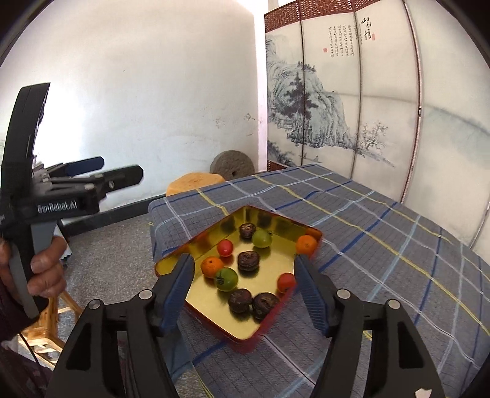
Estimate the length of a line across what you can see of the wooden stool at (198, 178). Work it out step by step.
Actual size ≈ 32.2 cm
Endpoints: (167, 187), (218, 174)
Apparent size = sqrt((218 - 167)^2 + (187 - 174)^2) = 53 px
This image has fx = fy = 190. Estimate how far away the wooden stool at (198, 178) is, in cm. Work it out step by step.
Distance = focal length * actual size / apparent size = 190 * 32.2 / 53 = 115.4 cm
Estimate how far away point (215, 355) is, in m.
0.179
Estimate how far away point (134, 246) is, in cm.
125.6
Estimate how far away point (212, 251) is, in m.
0.348
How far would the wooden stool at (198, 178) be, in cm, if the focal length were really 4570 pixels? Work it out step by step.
Distance = focal length * actual size / apparent size = 4570 * 32.2 / 53 = 2776.5 cm
